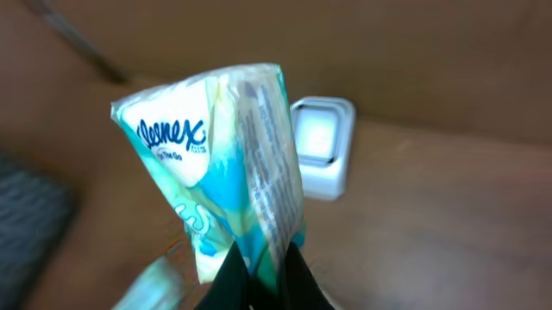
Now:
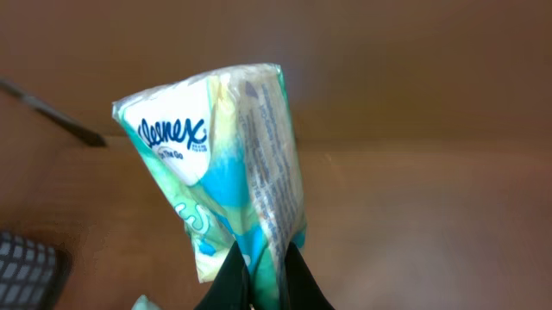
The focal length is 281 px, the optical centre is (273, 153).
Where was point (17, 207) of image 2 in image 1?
[27, 137]
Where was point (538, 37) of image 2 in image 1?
out of view
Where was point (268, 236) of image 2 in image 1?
moved
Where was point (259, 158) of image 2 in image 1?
moved
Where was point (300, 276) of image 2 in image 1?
on the gripper
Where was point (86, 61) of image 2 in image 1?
out of view
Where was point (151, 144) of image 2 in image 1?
on the gripper
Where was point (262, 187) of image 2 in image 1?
moved
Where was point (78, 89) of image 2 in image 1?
[108, 11]
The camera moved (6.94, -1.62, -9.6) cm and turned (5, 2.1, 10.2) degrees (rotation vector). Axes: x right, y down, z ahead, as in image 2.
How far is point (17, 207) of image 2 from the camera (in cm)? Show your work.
In image 1: (27, 137)
Lens distortion: small
Corrected for the turn = (27, 137) rotated by (-5, -2.1, -10.2) degrees = (10, 208)
Parallax in x = 10 - 17 = -7 px, too small to triangulate
Estimated depth ≈ 75.7 cm
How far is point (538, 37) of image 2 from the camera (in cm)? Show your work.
In image 1: out of view, so can't triangulate
Estimated depth ≈ 29.3 cm
